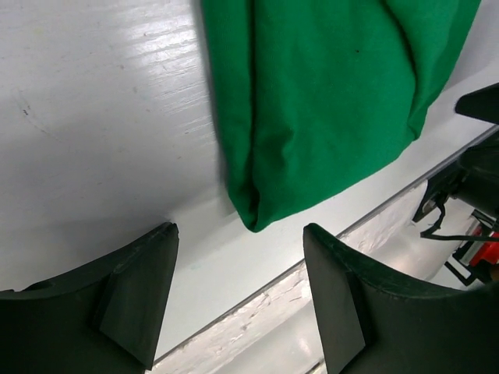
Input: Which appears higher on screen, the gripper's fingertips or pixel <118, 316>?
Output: In the 2D image, the gripper's fingertips appear higher than pixel <118, 316>.
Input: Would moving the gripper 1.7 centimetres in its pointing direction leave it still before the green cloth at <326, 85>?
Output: yes
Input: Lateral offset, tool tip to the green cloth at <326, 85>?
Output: From here, 38 millimetres to the right.
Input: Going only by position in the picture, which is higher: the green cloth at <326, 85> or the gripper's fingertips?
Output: The green cloth at <326, 85> is higher in the picture.
